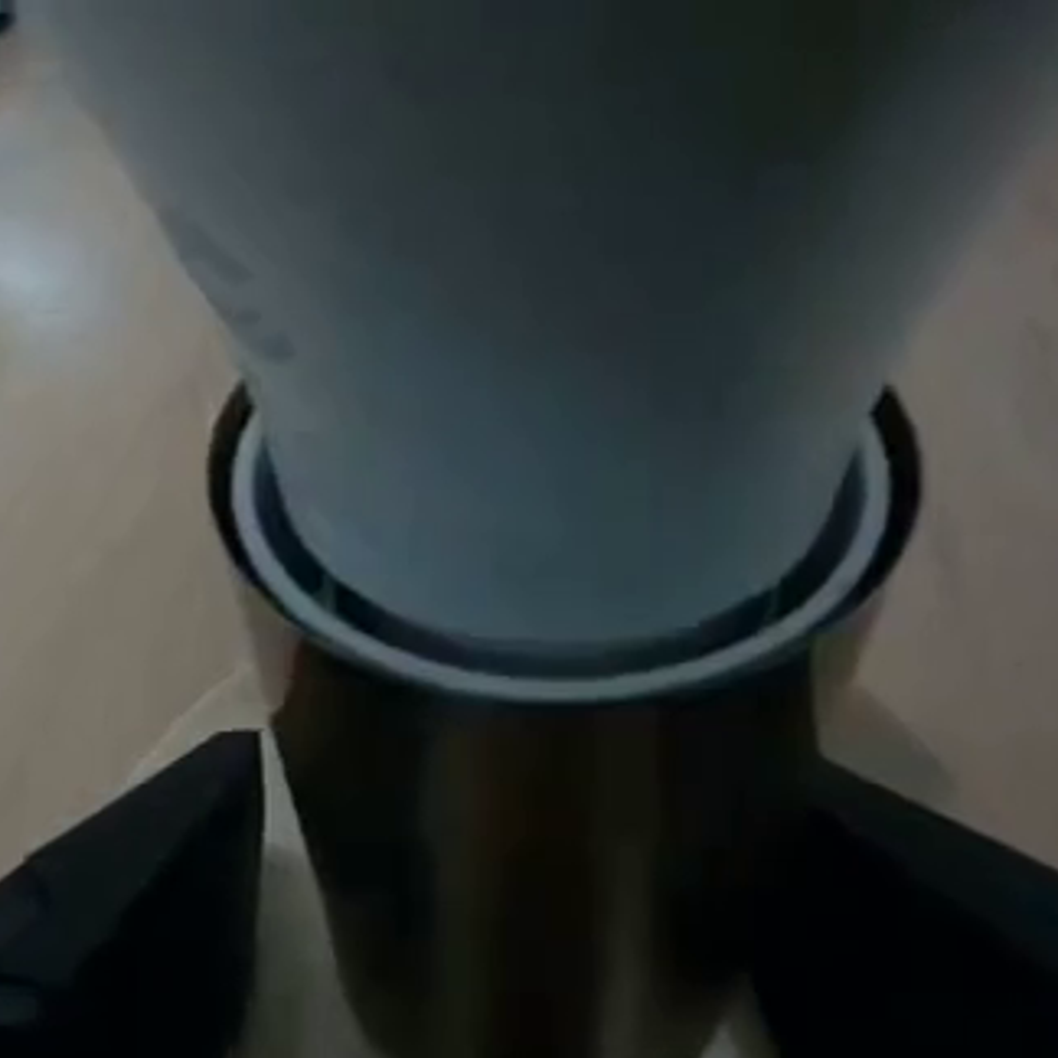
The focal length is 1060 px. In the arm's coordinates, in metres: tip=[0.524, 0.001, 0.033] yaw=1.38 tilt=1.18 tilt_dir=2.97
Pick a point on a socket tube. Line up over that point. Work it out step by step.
Socket tube: at (524, 883)
Where the gripper would land: (495, 915)
Error right in the picture: about 0.001 m
Error up in the picture: about -0.025 m (measured in the arm's xy plane; from this camera angle, the point appears above the landing spot)
Picture right, in the arm's axes = (cos(yaw), sin(yaw)) = (cos(1.38), sin(1.38)) = (0.190, 0.982)
Picture up, in the arm's axes = (-sin(yaw), cos(yaw)) = (-0.982, 0.190)
Move = error right * picture right + error up * picture up = 0.001 * (0.190, 0.982) + (-0.025) * (-0.982, 0.190) = (0.025, -0.004) m
Goal = tip + move = (0.524, 0.001) + (0.025, -0.004) = (0.549, -0.003) m
Length of the move = sqrt(0.025^2 + (-0.004)^2) = 0.025 m
Lined up to begin with (within 0.02 m)? 0.025 >= 0.02, so no
